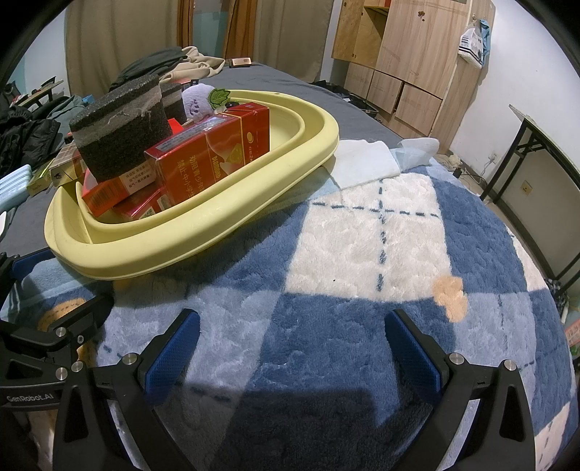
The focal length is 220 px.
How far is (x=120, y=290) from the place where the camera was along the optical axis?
5.01 inches

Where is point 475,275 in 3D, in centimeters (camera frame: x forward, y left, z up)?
(14.2, -15.9, -1.9)

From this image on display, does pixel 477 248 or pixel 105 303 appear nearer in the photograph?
pixel 105 303

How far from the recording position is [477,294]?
13.3 centimetres

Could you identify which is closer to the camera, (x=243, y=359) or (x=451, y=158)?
(x=243, y=359)

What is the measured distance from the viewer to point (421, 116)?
1.201 meters

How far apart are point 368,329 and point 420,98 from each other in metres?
1.791

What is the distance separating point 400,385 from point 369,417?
26 millimetres

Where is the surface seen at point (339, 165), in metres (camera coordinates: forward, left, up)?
(0.201, -0.050, 0.084)

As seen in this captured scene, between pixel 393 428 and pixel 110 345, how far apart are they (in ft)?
0.589

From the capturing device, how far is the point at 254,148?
17.1 centimetres

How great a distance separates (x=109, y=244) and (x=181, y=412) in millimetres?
101

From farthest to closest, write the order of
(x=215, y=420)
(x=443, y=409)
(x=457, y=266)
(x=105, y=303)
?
(x=457, y=266), (x=105, y=303), (x=215, y=420), (x=443, y=409)

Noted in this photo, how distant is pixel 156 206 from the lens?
14.8 cm

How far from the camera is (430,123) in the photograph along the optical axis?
1168mm

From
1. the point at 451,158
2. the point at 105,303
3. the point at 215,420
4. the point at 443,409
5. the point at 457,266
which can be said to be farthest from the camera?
the point at 451,158

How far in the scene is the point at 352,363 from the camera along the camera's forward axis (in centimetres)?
11.2

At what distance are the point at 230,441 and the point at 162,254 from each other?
0.348 feet

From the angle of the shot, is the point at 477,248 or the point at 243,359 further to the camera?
the point at 477,248

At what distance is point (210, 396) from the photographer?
98 millimetres

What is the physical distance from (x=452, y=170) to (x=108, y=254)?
1.825m

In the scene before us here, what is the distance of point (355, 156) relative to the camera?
0.208 metres

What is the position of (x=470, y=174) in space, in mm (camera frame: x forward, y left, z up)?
(1287, -1466, 631)
